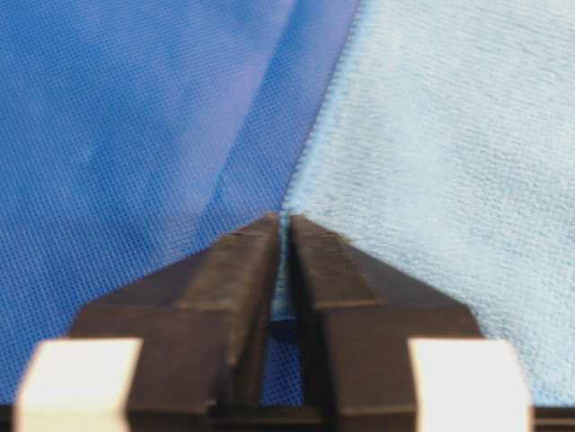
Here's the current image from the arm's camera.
Q1. Compute the depth of point column 437, row 238 in camera coordinates. Answer in centimetres.
A1. 14.5

Q2. Depth reading at point column 192, row 31 (centimetres)?
A2. 16.8

Q3. Looking at this photo, what's the depth of point column 172, row 126 (centimetres)?
A3. 16.1

Q4. How far is point column 349, row 116 from me, looking through this camera (centimetres)?
A4. 15.7

Q5. Please report the distance between the lens and point column 186, row 146. Answer in centimetres.
A5. 15.9

Q6. For this image, is point column 145, row 107 less than 7.2 centimeters away from the camera? (yes/no)
A6. No

Q7. Find the depth of point column 57, row 167. Answer in centimetres.
A7. 15.9

